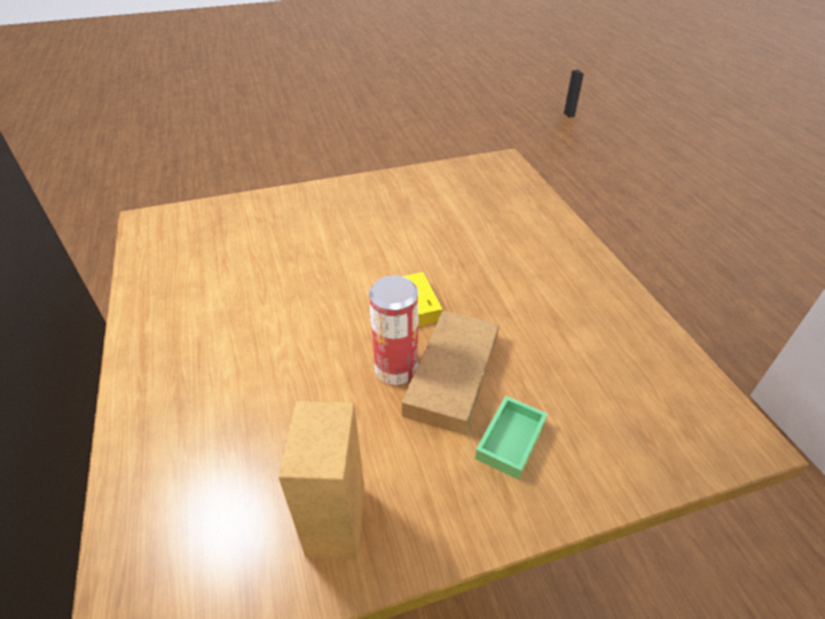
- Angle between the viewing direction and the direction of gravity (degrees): 46
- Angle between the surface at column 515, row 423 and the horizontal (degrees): 0
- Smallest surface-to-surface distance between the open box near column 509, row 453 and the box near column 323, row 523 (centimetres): 12.1
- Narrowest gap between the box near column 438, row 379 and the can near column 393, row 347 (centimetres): 0.4
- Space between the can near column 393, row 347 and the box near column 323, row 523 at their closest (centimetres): 13.5
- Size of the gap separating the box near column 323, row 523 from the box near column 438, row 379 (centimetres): 9.7
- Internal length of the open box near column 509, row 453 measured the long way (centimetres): 7.1
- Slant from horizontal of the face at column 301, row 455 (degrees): 0
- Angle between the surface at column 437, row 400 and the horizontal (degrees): 0
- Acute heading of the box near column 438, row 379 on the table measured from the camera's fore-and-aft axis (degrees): 19
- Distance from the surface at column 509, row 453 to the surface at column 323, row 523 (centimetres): 22.1
